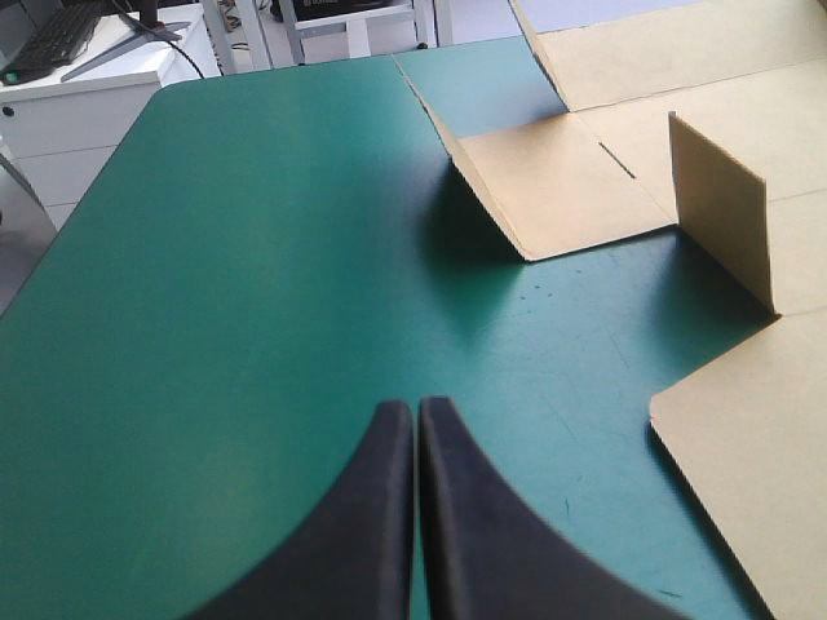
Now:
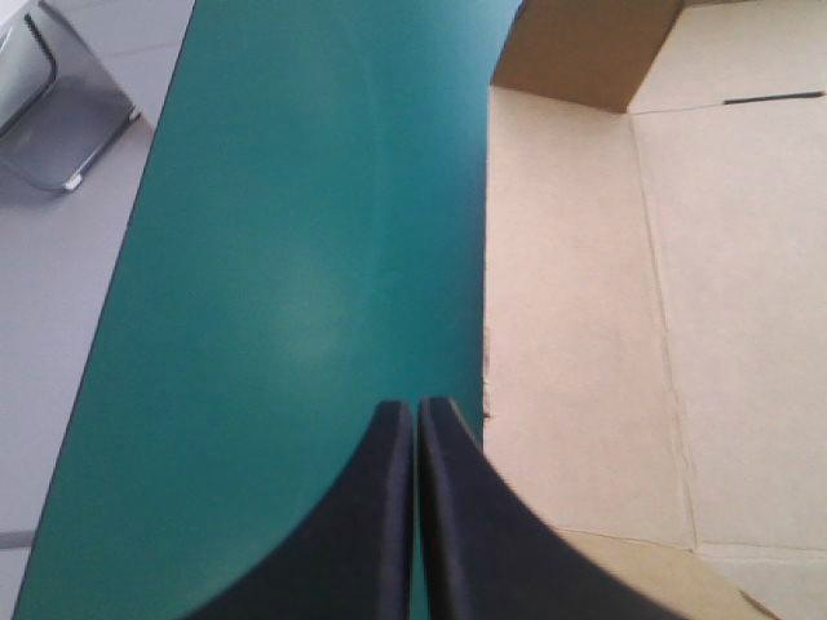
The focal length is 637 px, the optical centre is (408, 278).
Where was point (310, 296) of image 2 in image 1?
[205, 348]
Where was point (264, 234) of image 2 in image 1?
[167, 295]
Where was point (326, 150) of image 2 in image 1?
[244, 227]
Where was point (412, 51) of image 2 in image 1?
[338, 155]
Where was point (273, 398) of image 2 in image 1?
[145, 445]
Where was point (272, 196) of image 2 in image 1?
[182, 264]
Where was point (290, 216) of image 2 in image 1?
[197, 280]
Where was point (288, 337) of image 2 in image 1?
[174, 386]
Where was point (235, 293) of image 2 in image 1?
[125, 347]
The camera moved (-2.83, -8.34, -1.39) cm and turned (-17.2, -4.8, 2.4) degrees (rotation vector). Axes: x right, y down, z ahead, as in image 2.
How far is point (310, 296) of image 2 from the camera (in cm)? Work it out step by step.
Match in image 1: (205, 348)
Lens distortion: small
Corrected for the turn = (205, 348) rotated by (17.2, 4.8, -2.4) degrees = (260, 163)
Disparity in y = 163 - 296 = -133 px
Pixels from centre = 163 - 278 = -115 px
Depth = (focal length × move down - pixels from centre × move ahead) / disparity = (637 × (-8.34) - (-115) × (-1.39)) / (-133) = (-5312.58 - 159.85) / (-133) = -5472.43 / (-133) = 41.1 cm
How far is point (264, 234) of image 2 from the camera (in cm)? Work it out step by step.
Match in image 1: (167, 295)
Lens distortion: small
Corrected for the turn = (167, 295) rotated by (17.2, 4.8, -2.4) degrees = (216, 111)
Disparity in y = 111 - 234 = -123 px
Pixels from centre = 111 - 278 = -167 px
Depth = (focal length × move down - pixels from centre × move ahead) / disparity = (637 × (-8.34) - (-167) × (-1.39)) / (-123) = (-5312.58 - 232.13) / (-123) = -5544.71 / (-123) = 45.1 cm
